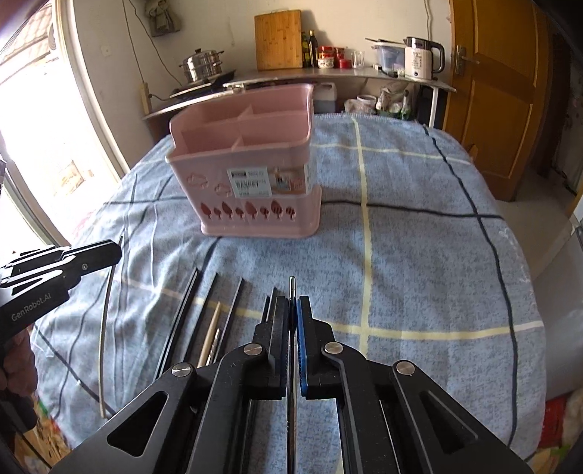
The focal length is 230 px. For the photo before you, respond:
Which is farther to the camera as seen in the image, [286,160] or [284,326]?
[286,160]

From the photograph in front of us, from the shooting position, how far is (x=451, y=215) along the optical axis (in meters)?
0.240

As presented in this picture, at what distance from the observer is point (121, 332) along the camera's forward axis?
189 millimetres

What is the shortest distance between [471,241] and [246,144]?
0.273 m

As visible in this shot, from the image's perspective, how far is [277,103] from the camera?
22.6 centimetres

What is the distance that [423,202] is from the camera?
0.853ft

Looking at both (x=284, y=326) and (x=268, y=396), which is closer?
(x=268, y=396)

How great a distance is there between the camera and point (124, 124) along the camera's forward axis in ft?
3.376

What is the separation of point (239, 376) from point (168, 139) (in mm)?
683

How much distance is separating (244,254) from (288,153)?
0.117 meters

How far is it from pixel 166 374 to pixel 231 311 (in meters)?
0.142

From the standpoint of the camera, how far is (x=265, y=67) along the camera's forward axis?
1218 millimetres

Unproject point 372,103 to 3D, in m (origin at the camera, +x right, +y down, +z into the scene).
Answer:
(0.511, -0.845, 1.209)

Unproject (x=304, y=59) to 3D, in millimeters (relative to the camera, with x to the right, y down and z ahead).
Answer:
(87, -1130, 1146)

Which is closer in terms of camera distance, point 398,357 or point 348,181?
point 398,357

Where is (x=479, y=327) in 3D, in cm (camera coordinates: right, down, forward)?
(17.5, 8.1, 14.6)

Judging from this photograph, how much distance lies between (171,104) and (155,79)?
13.36 inches

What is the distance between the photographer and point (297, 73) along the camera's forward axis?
40.10 inches

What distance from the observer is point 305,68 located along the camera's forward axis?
1.129 metres

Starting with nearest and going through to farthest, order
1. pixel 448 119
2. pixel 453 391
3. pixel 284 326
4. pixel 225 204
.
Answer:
pixel 284 326
pixel 453 391
pixel 225 204
pixel 448 119

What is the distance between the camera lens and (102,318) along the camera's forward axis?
0.199 meters

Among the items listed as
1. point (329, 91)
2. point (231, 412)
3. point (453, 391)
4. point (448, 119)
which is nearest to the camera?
point (231, 412)

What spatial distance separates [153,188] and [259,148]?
1.003ft
